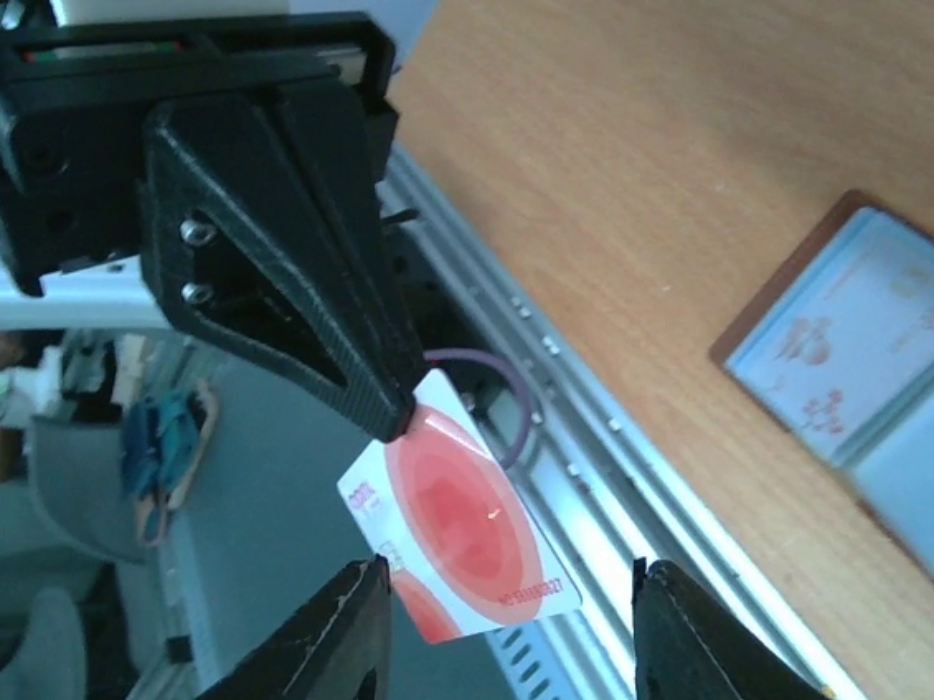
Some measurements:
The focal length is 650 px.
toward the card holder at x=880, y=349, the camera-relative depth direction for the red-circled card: farther
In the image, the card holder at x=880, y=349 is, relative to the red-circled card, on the right.
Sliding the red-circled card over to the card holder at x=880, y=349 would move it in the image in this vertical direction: up.
